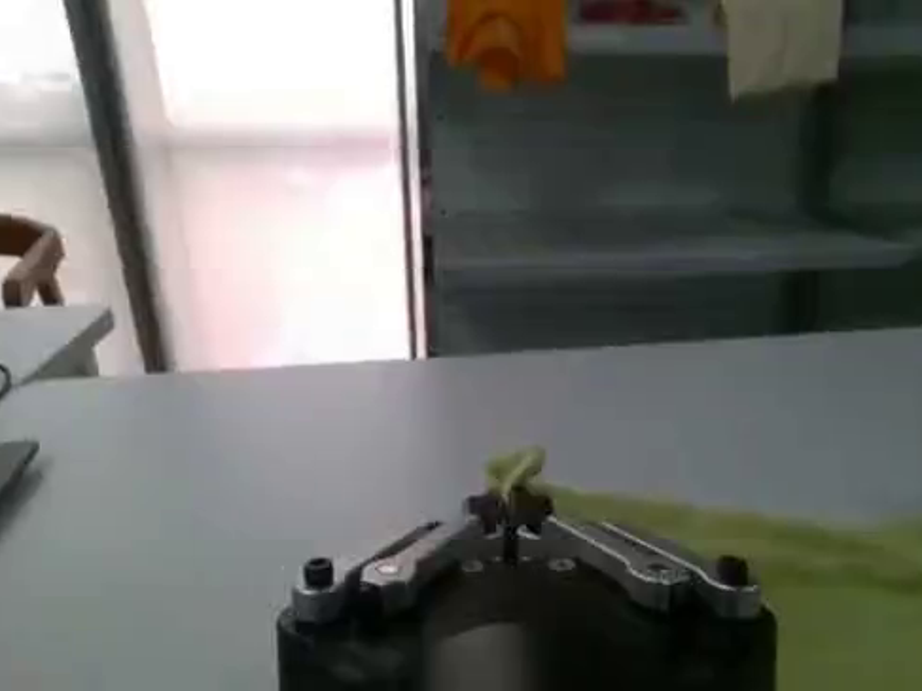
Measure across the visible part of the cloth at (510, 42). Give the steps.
Actual size: about 17.7 cm
Edges: (447, 42), (565, 42)
Size in pixels = 565 - 447 = 118 px
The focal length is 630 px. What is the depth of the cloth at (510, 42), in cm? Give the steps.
Distance from the camera = focal length * actual size / size in pixels = 630 * 17.7 / 118 = 94.5 cm
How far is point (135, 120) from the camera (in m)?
1.458
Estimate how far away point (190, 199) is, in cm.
153.2
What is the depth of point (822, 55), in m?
1.007
